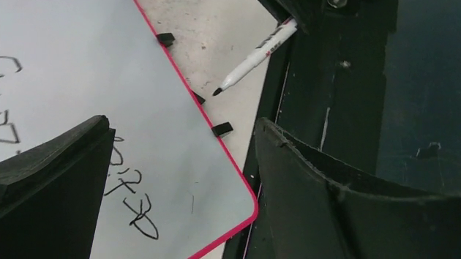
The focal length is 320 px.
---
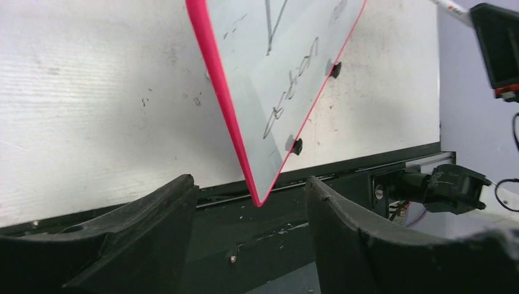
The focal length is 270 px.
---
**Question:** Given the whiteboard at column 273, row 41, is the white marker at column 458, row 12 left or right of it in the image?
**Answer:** right

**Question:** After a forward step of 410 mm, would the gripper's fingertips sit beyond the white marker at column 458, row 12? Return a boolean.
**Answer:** true

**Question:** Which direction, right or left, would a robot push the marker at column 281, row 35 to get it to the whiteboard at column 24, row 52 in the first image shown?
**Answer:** left

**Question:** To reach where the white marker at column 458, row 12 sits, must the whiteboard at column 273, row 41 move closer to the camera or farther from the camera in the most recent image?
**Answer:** farther

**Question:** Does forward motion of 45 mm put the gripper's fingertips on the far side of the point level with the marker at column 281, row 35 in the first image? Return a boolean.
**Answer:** false

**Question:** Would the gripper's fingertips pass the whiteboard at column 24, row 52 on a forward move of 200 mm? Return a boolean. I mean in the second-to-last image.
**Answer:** true

